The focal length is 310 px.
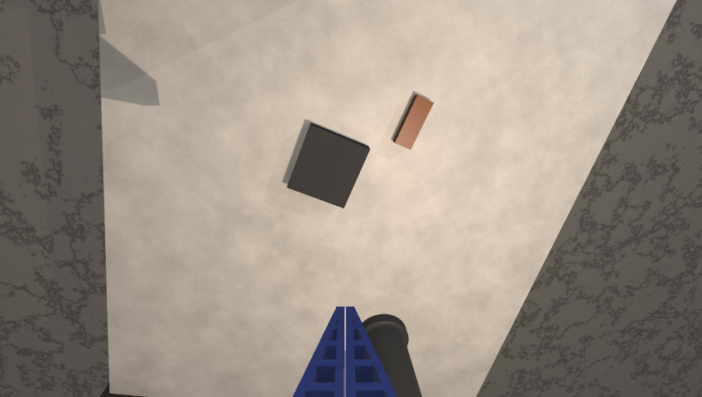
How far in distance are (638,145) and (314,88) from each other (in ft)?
5.634

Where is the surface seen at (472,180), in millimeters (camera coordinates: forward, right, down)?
(466, 181, -27)

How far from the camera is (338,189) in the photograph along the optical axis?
17.08 inches

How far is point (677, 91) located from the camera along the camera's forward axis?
1.361 metres

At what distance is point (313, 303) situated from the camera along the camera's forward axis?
523 mm

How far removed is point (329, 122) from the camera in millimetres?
422

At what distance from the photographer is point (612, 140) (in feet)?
4.652

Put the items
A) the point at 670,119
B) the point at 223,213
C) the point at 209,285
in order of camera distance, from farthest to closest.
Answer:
the point at 670,119, the point at 209,285, the point at 223,213

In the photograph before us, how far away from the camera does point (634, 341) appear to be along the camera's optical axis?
6.154ft

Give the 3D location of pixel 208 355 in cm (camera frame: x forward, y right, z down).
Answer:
(54.6, -24.9, 27.4)

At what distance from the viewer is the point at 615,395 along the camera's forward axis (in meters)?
2.038

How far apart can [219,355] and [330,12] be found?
1.855 feet

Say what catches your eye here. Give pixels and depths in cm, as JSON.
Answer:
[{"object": "box", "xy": [328, 165], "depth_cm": 42.1}, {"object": "block", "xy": [412, 121], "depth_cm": 41.4}]

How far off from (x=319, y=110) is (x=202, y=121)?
153 mm

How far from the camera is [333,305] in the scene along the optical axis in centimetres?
52.8

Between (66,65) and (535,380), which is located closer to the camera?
(66,65)

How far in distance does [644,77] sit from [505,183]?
4.648ft

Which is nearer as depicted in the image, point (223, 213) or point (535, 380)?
point (223, 213)
